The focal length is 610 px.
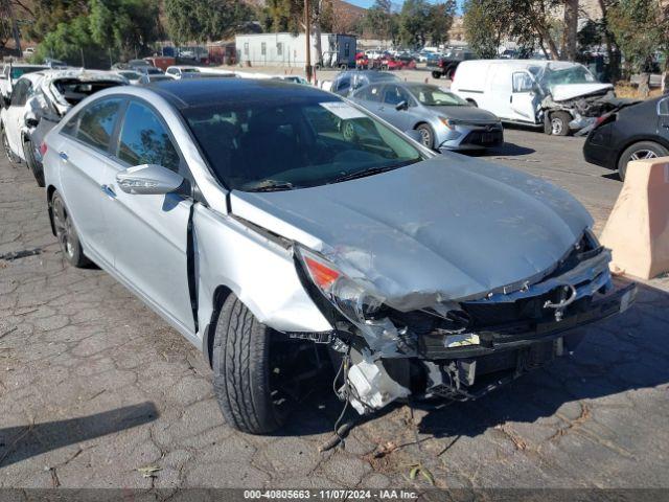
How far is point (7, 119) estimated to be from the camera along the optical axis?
35.2 feet

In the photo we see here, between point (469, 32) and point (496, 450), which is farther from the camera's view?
point (469, 32)

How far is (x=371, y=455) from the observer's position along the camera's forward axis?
3.06 metres

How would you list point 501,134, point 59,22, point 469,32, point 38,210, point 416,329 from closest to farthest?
point 416,329 < point 38,210 < point 501,134 < point 469,32 < point 59,22

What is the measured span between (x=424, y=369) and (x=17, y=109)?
10079 mm

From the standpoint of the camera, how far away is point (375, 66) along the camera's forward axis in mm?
52656

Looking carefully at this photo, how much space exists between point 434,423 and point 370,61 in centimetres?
5636

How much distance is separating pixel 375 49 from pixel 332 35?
25.0 meters

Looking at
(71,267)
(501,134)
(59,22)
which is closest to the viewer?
(71,267)

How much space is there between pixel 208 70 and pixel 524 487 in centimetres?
2465

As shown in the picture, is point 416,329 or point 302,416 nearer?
point 416,329

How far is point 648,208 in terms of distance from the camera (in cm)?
525

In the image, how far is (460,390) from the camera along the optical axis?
277 cm

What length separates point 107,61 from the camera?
4628 centimetres

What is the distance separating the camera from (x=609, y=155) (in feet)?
30.0

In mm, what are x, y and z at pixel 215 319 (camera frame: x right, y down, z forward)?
(-618, 357, 3172)

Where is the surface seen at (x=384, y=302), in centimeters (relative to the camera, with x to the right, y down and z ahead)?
(21, 22, 255)

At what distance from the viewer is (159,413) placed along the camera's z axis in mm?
3438

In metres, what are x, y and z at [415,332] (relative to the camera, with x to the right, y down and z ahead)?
(0.35, 0.35, 2.62)

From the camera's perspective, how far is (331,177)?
3.62 m

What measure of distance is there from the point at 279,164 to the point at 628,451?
2449 millimetres

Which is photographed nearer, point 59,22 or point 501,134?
point 501,134

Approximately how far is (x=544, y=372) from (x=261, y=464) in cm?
189
